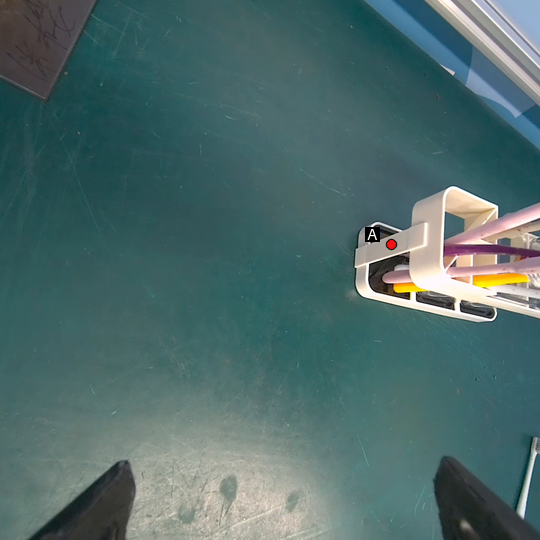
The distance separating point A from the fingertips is 0.24m.
